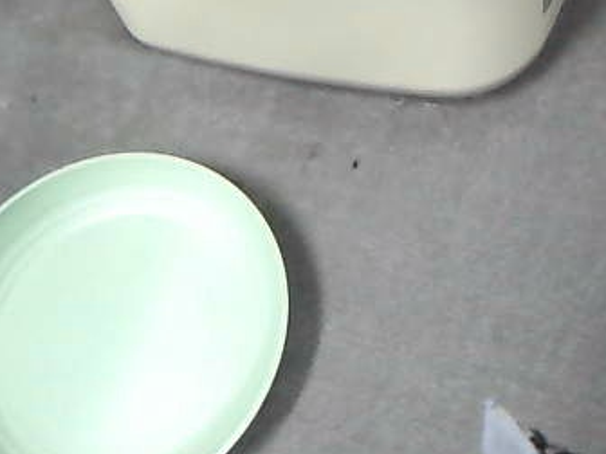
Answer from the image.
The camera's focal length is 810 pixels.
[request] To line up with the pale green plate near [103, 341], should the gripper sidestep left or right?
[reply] Left.
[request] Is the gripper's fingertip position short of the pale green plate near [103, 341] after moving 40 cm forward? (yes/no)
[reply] No.
